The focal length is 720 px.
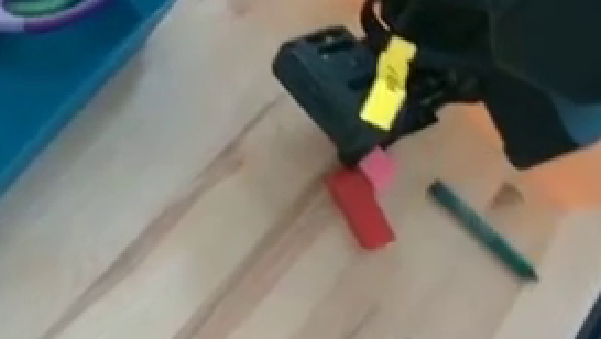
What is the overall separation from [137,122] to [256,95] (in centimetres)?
7.5

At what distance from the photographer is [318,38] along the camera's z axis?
0.341 meters

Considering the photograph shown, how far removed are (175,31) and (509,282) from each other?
0.249 meters

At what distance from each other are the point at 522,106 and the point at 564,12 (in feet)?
0.333

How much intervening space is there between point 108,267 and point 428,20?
187 millimetres

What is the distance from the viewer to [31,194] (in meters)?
0.338

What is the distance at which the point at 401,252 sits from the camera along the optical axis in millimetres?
427

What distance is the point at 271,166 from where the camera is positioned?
40.8cm

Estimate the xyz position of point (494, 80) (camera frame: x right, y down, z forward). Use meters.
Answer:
(0.084, -0.039, 0.349)

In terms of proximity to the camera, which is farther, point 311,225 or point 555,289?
point 555,289

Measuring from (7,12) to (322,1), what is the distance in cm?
20.0

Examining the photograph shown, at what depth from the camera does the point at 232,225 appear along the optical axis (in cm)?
38.3

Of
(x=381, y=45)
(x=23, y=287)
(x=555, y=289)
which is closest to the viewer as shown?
(x=23, y=287)

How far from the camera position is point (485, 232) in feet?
1.496

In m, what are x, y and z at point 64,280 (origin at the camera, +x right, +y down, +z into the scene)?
(-0.114, 0.053, 0.330)

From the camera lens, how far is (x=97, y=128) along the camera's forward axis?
36.8 cm

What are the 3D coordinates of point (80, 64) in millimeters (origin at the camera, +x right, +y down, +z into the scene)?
(-117, -56, 372)

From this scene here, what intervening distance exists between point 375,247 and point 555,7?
0.660 feet

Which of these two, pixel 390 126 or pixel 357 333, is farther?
pixel 357 333

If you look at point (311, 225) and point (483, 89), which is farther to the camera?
point (311, 225)

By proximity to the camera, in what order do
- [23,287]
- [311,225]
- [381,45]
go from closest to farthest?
[23,287] < [381,45] < [311,225]

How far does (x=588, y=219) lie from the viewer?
50.5 cm

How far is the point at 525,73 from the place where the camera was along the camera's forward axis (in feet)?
0.857
